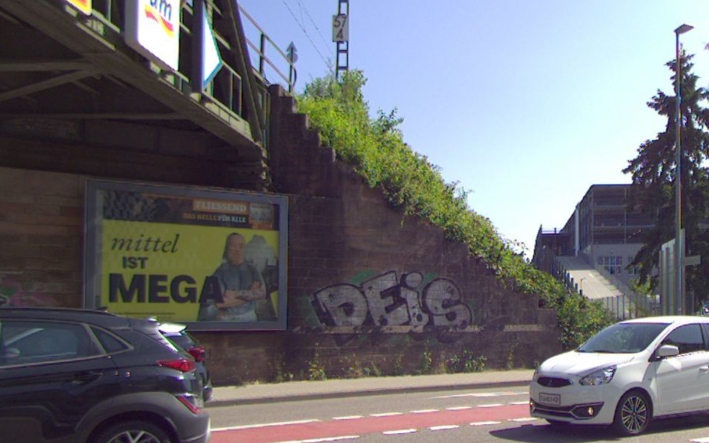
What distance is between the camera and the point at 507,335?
1908 cm

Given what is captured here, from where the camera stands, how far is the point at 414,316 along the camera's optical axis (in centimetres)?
1814

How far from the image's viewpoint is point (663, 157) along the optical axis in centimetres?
3805

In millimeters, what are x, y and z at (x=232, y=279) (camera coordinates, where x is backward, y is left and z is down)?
(-16209, 2488, 1217)

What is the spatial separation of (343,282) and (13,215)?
258 inches

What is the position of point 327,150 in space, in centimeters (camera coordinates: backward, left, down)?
(-1782, 55, -157)

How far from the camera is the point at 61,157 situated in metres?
17.1

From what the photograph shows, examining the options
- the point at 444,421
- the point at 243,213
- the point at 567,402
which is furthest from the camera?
the point at 243,213

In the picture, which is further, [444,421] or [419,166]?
[419,166]

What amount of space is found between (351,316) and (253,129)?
4.59 m

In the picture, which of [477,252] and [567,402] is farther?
[477,252]

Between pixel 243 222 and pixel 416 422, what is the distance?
7648mm

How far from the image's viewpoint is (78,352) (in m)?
6.48

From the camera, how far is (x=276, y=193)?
656 inches

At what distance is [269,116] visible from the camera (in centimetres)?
1817

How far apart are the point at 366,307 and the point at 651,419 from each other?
9110 mm

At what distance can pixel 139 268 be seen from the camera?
50.9 ft

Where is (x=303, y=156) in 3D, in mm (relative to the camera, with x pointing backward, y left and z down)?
(-17887, 1093, -1432)

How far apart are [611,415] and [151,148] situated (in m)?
12.3

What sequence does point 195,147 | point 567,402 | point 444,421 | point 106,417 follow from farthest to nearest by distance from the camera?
point 195,147, point 444,421, point 567,402, point 106,417

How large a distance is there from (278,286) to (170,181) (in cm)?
297

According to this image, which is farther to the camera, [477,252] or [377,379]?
[477,252]

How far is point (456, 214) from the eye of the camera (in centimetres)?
1972
